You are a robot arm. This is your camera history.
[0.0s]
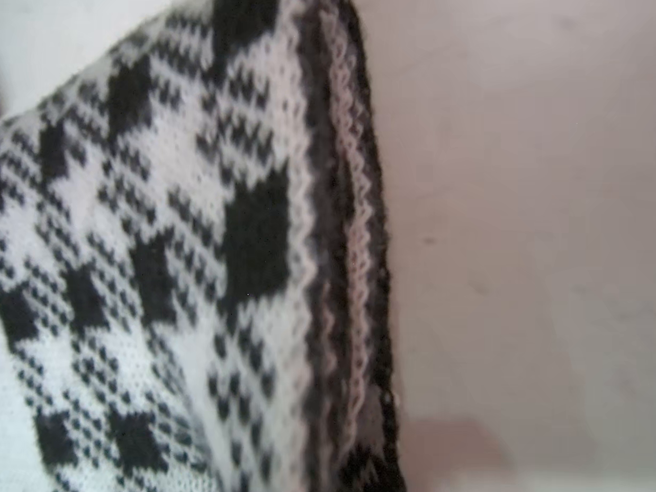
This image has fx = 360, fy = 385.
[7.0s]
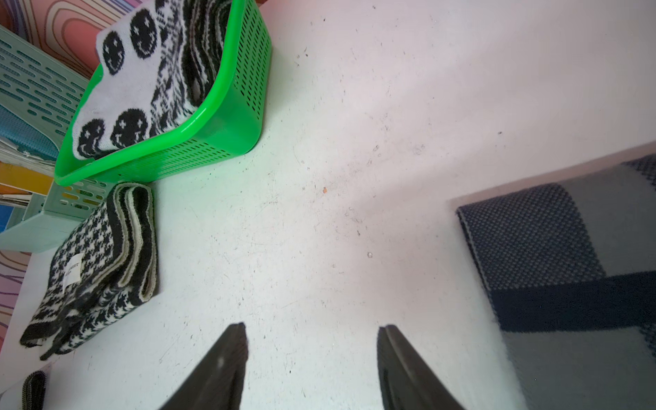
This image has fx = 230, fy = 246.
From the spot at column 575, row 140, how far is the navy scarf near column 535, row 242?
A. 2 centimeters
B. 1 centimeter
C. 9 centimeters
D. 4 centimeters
C
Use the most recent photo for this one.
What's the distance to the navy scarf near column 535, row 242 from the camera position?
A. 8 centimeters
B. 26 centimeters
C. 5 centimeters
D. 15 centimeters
D
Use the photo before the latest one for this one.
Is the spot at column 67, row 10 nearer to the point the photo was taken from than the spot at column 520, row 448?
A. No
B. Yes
A
